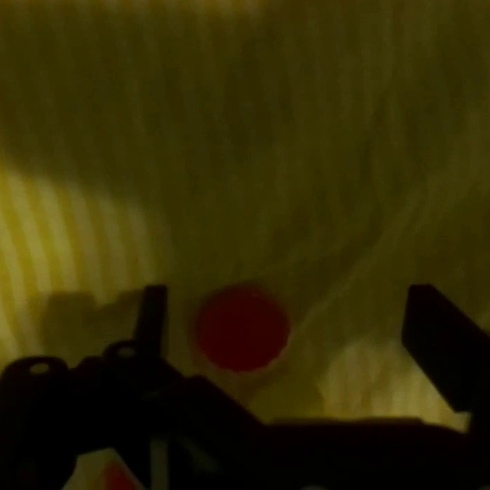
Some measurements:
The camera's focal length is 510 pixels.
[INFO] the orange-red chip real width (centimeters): 3
